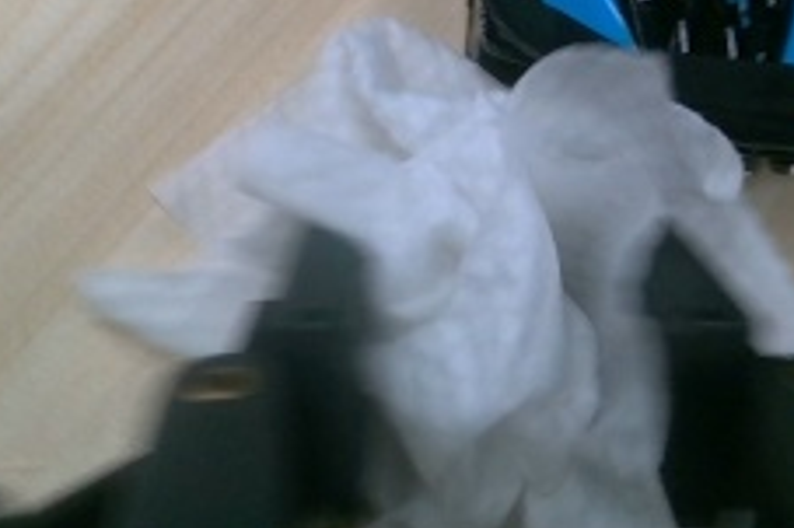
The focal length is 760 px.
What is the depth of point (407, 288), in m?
0.087
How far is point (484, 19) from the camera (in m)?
0.100
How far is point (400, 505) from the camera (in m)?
0.085
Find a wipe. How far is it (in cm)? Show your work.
Position in the image: (505, 194)
Endpoints: (374, 503), (705, 123)
Span in the image = sqrt((705 - 374)^2 + (503 - 123)^2) = 504 px
True span: about 5.7 cm
Distance = focal length * true span / span in the image = 760 * 5.7 / 504 = 8.6 cm
